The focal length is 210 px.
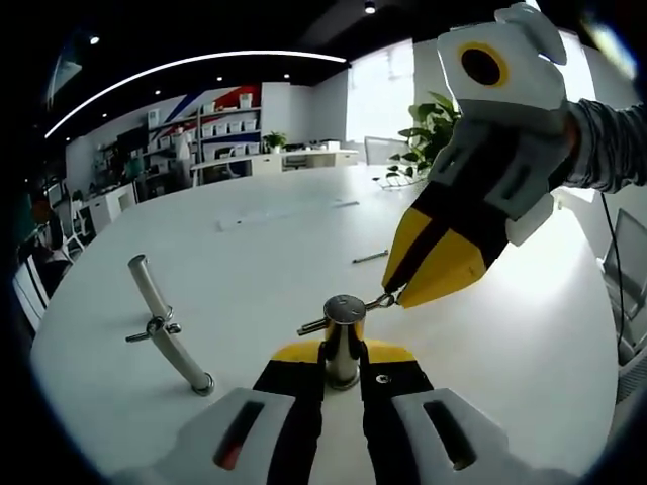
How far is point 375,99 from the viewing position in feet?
10.03

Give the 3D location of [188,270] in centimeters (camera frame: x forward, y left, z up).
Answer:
(22.1, 18.7, -2.9)

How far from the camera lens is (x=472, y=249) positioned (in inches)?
3.22

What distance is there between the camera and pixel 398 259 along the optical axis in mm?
110

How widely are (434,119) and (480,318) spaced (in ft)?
2.35

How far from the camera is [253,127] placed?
4.24 metres

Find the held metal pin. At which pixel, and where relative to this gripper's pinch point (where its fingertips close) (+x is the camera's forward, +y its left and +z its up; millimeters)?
[344, 334], offset (-23, 0, 19)

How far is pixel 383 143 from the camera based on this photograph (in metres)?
1.55

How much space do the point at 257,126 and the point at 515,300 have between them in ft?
18.07

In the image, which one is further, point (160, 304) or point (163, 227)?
point (163, 227)

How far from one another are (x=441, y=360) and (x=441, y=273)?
8.6 cm

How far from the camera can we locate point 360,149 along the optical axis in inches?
148.43

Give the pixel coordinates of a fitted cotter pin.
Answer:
(152, 329)

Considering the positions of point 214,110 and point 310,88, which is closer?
point 214,110

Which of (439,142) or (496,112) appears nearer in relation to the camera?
(496,112)

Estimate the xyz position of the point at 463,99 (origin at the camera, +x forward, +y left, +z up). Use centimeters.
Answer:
(9.2, -7.9, 9.2)

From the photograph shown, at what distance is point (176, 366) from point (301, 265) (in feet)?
0.57

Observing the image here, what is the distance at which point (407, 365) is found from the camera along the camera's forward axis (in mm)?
76

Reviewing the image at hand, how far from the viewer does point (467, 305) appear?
0.583 feet
